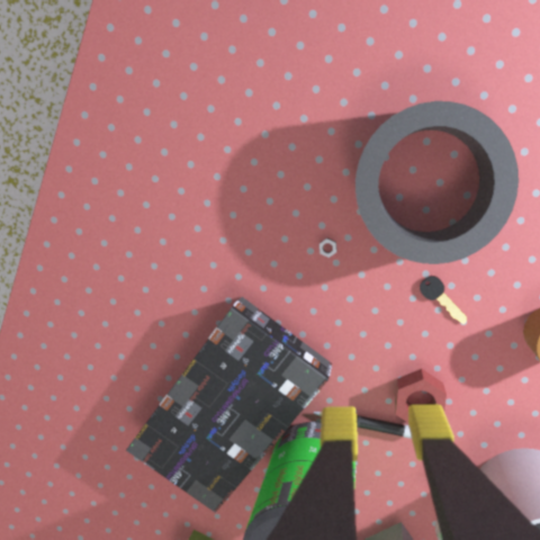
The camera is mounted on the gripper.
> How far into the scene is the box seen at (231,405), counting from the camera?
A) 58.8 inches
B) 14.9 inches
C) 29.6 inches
B
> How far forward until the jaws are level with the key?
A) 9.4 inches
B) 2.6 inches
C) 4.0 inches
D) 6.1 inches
A
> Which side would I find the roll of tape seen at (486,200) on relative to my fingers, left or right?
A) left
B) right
B
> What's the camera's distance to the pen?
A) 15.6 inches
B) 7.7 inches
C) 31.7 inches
A
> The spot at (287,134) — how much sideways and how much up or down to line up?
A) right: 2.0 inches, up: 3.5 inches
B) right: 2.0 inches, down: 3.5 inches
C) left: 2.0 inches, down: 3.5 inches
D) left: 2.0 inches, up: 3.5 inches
D
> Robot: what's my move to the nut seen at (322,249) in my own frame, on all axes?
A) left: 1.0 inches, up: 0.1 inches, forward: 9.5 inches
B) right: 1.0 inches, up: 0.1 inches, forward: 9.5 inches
A
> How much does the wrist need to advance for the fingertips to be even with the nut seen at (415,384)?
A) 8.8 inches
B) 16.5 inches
A
